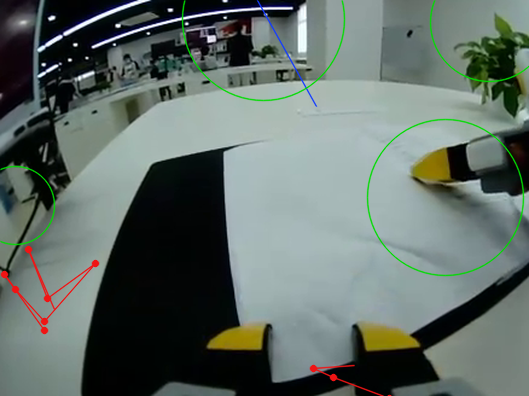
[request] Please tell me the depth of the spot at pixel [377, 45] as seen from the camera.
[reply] Looks like 2.38 m.
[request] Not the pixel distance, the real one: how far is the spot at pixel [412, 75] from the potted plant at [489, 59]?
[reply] Around 2.63 m.
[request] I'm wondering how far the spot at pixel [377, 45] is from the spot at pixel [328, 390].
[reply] Roughly 3.22 m in a straight line.
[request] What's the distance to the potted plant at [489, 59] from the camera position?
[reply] The potted plant at [489, 59] sits about 0.48 m away.
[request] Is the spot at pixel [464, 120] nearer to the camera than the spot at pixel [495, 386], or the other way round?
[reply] The spot at pixel [495, 386] is closer to the camera.
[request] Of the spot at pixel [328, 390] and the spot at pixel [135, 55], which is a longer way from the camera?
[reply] Farther: the spot at pixel [135, 55]
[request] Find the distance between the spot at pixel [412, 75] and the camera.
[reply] Depth: 2.57 m.
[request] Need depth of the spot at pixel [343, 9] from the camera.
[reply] Depth: 2.10 m.
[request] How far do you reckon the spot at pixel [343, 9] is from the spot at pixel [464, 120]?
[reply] Roughly 2.50 m in a straight line.
